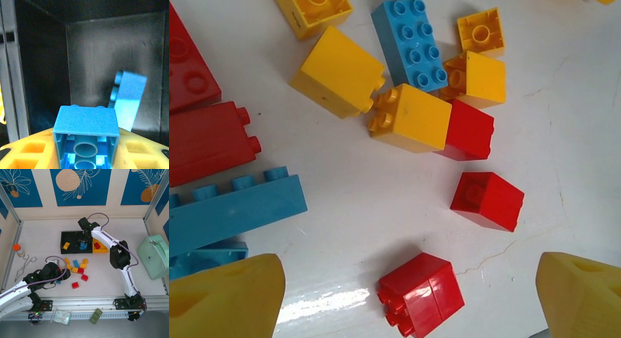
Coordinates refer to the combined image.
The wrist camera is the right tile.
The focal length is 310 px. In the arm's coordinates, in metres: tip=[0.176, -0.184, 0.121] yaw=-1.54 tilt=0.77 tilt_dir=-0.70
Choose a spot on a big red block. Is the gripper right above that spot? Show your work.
Big red block: at (202, 141)
Going straight down, the gripper lands at: (309, 228)
Error right in the picture ≈ -0.056 m
Error up in the picture ≈ 0.047 m
Picture right, in the arm's axes = (cos(yaw), sin(yaw)) = (cos(-1.54), sin(-1.54)) = (0.031, -1.000)
Picture up, in the arm's axes = (-sin(yaw), cos(yaw)) = (1.000, 0.031)
Move = error right × picture right + error up × picture up = -0.056 × (0.031, -1.000) + 0.047 × (1.000, 0.031) = (0.045, 0.057) m
Target = tip + move = (0.176, -0.184) + (0.045, 0.057) = (0.221, -0.127) m
Distance to move = √(0.045² + 0.057²) = 0.073 m
Lined up (within 0.02 m)? 0.073 ≥ 0.02, so no
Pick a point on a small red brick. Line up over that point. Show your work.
Small red brick: at (418, 296)
Going straight down, the gripper lands at: (309, 228)
Error right in the picture ≈ 0.055 m
Error up in the picture ≈ -0.040 m
Picture right, in the arm's axes = (cos(yaw), sin(yaw)) = (cos(-1.54), sin(-1.54)) = (0.031, -1.000)
Picture up, in the arm's axes = (-sin(yaw), cos(yaw)) = (1.000, 0.031)
Move = error right × picture right + error up × picture up = 0.055 × (0.031, -1.000) + (-0.040) × (1.000, 0.031) = (-0.038, -0.056) m
Target = tip + move = (0.176, -0.184) + (-0.038, -0.056) = (0.138, -0.240) m
Distance to move = √((-0.038)² + (-0.056)²) = 0.068 m
Lined up before moving (within 0.02 m)? 0.068 ≥ 0.02, so no
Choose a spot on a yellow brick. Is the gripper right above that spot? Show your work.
Yellow brick: at (411, 115)
Going straight down, the gripper lands at: (309, 228)
Error right in the picture ≈ 0.050 m
Error up in the picture ≈ 0.066 m
Picture right, in the arm's axes = (cos(yaw), sin(yaw)) = (cos(-1.54), sin(-1.54)) = (0.031, -1.000)
Picture up, in the arm's axes = (-sin(yaw), cos(yaw)) = (1.000, 0.031)
Move = error right × picture right + error up × picture up = 0.050 × (0.031, -1.000) + 0.066 × (1.000, 0.031) = (0.068, -0.048) m
Target = tip + move = (0.176, -0.184) + (0.068, -0.048) = (0.244, -0.232) m
Distance to move = √(0.068² + (-0.048)²) = 0.083 m
Lined up (within 0.02 m)? 0.083 ≥ 0.02, so no
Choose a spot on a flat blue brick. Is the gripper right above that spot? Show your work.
Flat blue brick: at (408, 42)
Going straight down, the gripper lands at: (309, 228)
Error right in the picture ≈ 0.057 m
Error up in the picture ≈ 0.118 m
Picture right, in the arm's axes = (cos(yaw), sin(yaw)) = (cos(-1.54), sin(-1.54)) = (0.031, -1.000)
Picture up, in the arm's axes = (-sin(yaw), cos(yaw)) = (1.000, 0.031)
Move = error right × picture right + error up × picture up = 0.057 × (0.031, -1.000) + 0.118 × (1.000, 0.031) = (0.120, -0.053) m
Target = tip + move = (0.176, -0.184) + (0.120, -0.053) = (0.296, -0.237) m
Distance to move = √(0.120² + (-0.053)²) = 0.131 m
Lined up (within 0.02 m)? 0.131 ≥ 0.02, so no
